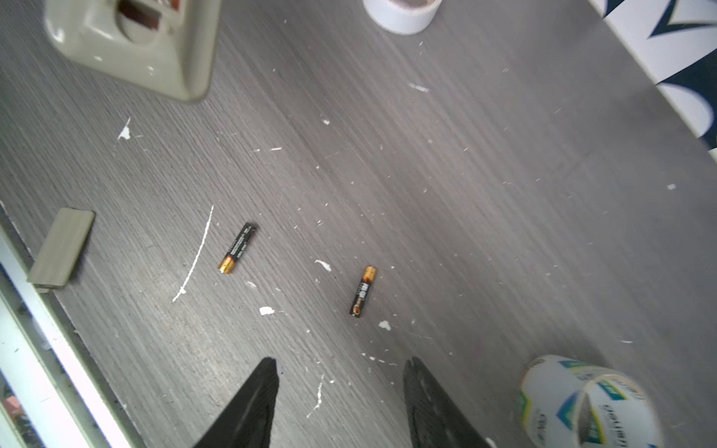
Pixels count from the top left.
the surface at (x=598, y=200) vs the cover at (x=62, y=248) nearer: The cover at (x=62, y=248).
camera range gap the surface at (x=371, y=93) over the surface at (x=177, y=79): 174 millimetres.
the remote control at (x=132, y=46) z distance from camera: 90 millimetres.
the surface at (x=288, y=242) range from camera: 229 millimetres.
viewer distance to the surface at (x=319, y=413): 207 millimetres.
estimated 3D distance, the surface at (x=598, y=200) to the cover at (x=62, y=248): 537 millimetres.
